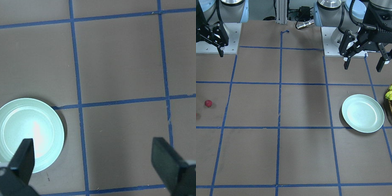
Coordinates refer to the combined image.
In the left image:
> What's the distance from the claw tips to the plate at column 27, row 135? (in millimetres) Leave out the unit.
405
